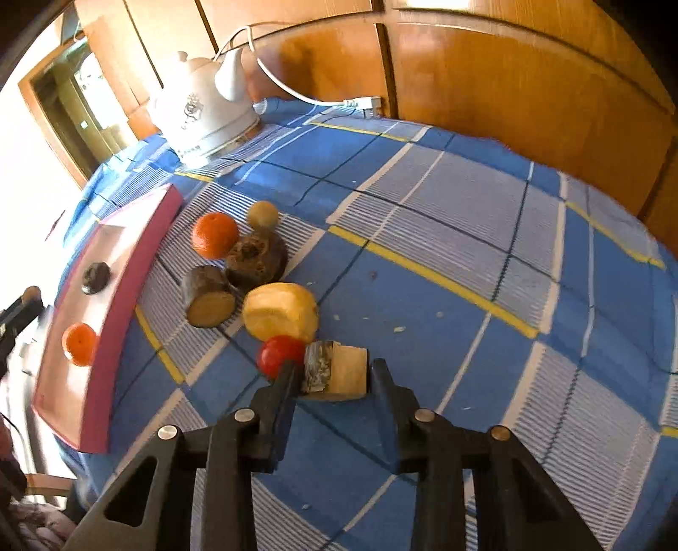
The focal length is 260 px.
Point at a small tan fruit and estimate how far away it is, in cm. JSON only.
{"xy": [263, 213], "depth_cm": 19.1}
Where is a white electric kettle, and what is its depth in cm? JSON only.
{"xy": [204, 114], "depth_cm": 25.6}
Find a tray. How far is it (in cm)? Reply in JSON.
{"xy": [127, 271], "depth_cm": 18.1}
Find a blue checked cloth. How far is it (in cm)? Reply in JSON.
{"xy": [466, 237], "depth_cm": 16.6}
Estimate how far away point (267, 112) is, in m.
0.390
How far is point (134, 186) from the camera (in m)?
0.358
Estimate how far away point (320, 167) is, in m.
0.238
